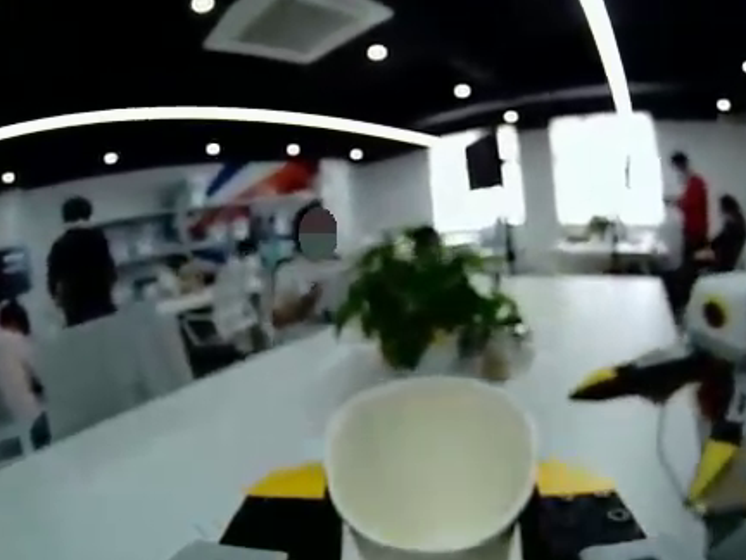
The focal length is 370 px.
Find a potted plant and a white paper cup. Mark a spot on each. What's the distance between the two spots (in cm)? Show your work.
Potted plant: pixel (415, 298), depth ≈ 70.3 cm
White paper cup: pixel (430, 457), depth ≈ 11.9 cm
Offset in the image plane ≈ 6.9 cm
Depth offset = 70.3 - 11.9 = 58.4 cm
Straight-line distance = √(offset in the image plane² + depth offset²) = √(6.9² + 58.4²) = 58.8 cm
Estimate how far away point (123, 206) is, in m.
3.532
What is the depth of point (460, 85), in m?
3.886
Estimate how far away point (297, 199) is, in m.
5.962
